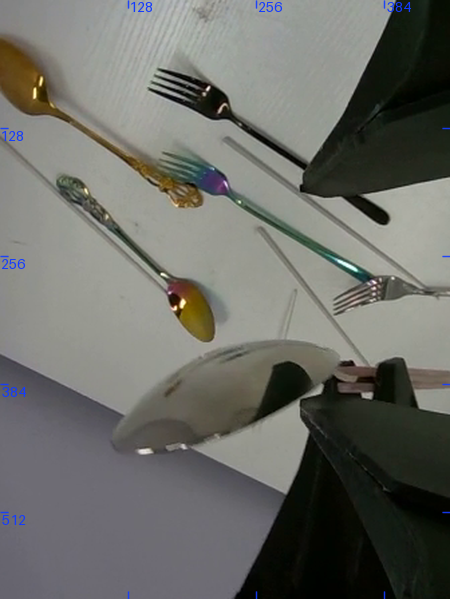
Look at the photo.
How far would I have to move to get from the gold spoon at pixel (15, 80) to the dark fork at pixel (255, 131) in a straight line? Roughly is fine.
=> 19 cm.
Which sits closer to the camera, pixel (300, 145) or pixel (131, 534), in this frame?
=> Pixel (300, 145).
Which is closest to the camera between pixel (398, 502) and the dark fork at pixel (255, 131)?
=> Pixel (398, 502).
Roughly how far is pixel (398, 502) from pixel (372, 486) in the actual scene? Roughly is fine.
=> 1 cm.
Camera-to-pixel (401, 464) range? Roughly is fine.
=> 9 cm.
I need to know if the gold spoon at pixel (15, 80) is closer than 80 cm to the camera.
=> Yes.
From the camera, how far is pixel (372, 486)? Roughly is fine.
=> 9 cm.
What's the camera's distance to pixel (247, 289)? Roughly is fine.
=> 50 cm.
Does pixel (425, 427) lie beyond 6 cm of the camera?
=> Yes.
